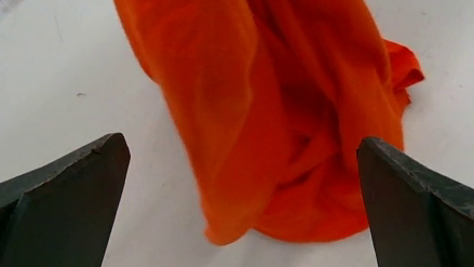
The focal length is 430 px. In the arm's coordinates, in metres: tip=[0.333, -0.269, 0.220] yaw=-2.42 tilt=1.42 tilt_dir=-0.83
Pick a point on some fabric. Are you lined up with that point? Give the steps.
Fabric: at (300, 98)
Going straight down, the gripper lands at: (292, 254)
Error right in the image ≈ 0.016 m
Error up in the image ≈ 0.094 m
Image right, in the arm's axes = (cos(yaw), sin(yaw)) = (cos(-2.42), sin(-2.42)) = (-0.751, -0.661)
Image up, in the arm's axes = (-sin(yaw), cos(yaw)) = (0.661, -0.751)
Move = error right × image right + error up × image up = 0.016 × (-0.751, -0.661) + 0.094 × (0.661, -0.751) = (0.050, -0.081) m
Target = tip + move = (0.333, -0.269) + (0.050, -0.081) = (0.383, -0.350) m
Length of the move = √(0.050² + (-0.081)²) = 0.095 m
Lined up (within 0.02 m)? 0.095 ≥ 0.02, so no
